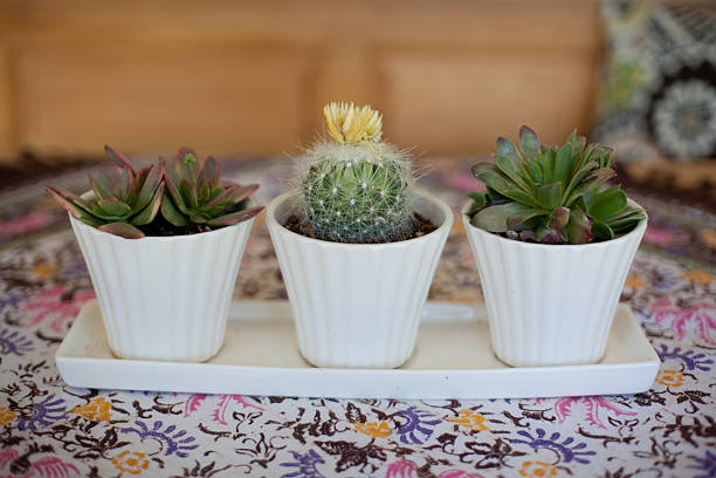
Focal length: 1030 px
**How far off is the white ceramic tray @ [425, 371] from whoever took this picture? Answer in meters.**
0.463

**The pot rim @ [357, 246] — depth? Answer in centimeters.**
44.0

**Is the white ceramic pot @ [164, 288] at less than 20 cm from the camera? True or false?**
false

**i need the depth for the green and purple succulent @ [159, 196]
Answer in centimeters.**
45.4

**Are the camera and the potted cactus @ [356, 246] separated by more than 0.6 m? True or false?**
false

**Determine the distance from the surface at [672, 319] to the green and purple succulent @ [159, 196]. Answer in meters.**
0.272

